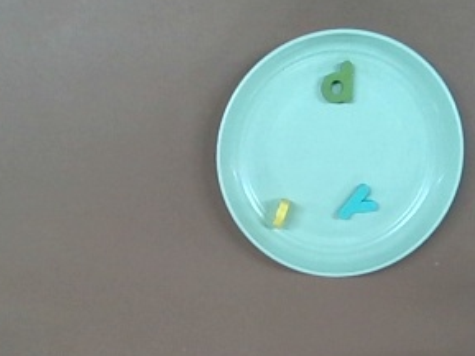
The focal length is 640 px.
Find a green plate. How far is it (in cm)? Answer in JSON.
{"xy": [387, 125], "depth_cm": 52.4}
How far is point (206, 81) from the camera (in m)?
0.53
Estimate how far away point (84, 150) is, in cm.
55.7
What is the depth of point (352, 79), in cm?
51.6
